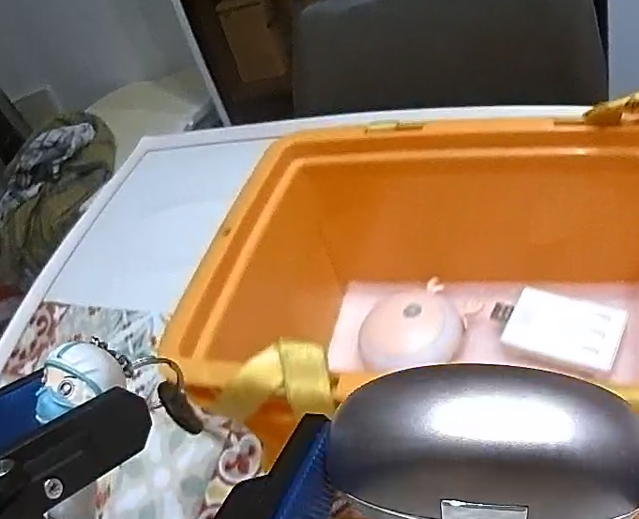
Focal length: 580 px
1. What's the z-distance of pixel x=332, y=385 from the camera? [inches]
9.4
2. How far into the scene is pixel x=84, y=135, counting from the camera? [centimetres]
139.0
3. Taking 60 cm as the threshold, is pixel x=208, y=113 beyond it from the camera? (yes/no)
Yes
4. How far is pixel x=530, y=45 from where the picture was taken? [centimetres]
59.3
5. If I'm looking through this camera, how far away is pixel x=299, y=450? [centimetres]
10.2
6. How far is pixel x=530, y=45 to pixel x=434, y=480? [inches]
24.1
